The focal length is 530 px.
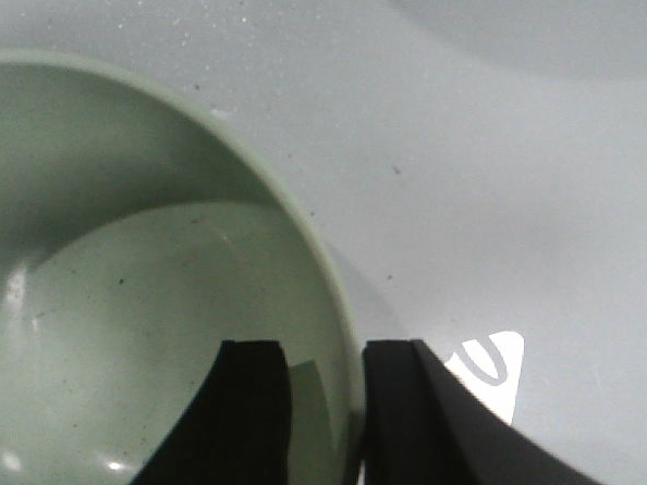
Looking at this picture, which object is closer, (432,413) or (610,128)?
(432,413)

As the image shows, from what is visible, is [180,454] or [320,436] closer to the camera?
[180,454]

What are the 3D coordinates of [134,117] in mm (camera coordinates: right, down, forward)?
(-49, -32, 138)

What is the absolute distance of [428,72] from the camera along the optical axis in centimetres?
15.7

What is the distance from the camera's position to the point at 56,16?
0.163 m

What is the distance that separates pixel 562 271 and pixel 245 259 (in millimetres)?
94

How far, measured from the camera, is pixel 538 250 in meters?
0.161

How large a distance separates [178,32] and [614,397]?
171 mm

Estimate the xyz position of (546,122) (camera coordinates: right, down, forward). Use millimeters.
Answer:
(64, -35, 156)

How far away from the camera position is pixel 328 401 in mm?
135

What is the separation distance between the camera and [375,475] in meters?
0.086

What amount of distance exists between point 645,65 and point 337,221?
0.316ft

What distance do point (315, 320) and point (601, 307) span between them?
0.278ft

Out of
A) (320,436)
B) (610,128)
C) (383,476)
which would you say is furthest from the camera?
(610,128)

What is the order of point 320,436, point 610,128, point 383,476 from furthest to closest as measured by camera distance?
point 610,128 → point 320,436 → point 383,476

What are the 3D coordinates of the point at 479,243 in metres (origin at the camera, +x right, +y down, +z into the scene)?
(0.047, 0.000, 0.162)

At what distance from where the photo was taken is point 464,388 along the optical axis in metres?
0.093

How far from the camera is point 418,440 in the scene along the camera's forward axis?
84 mm

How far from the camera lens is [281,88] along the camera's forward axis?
0.160 m

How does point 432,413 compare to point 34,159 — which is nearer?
point 432,413

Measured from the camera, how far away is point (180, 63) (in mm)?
162

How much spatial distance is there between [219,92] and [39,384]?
0.340 ft

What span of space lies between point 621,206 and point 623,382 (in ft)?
0.174
